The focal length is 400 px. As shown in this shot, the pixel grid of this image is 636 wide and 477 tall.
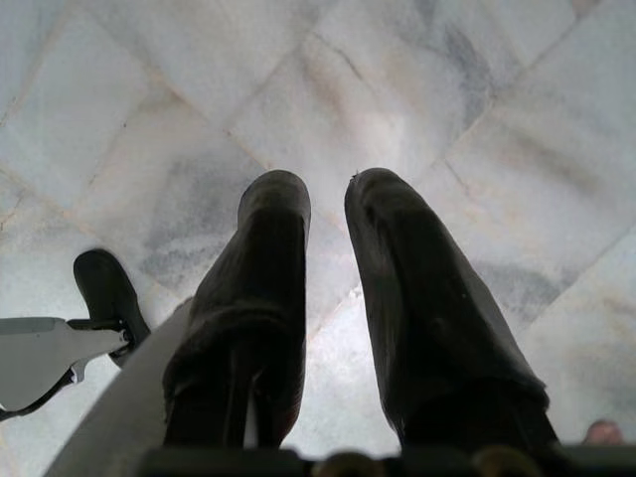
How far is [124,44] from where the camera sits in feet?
1.88

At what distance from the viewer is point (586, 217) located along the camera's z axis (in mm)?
666

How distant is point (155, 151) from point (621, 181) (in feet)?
2.51

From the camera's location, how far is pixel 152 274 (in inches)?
24.42

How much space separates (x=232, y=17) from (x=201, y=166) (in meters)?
0.22

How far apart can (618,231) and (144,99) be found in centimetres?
80.5

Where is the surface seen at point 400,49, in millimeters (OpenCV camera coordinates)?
(135, -281, 604)

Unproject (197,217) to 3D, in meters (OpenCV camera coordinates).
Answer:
(-0.179, -0.024, 0.614)

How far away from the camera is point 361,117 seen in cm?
61.4

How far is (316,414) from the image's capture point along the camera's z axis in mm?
670

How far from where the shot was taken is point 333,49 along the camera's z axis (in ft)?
1.96

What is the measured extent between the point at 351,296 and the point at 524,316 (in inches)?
12.18

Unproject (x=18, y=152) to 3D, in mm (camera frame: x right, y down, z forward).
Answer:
(-433, -118, 582)

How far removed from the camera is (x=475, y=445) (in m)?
0.07

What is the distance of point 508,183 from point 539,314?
0.781 feet

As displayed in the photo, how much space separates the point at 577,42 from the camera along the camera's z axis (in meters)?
0.62

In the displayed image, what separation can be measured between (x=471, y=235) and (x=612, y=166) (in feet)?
0.88

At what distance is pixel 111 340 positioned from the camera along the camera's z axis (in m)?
0.49
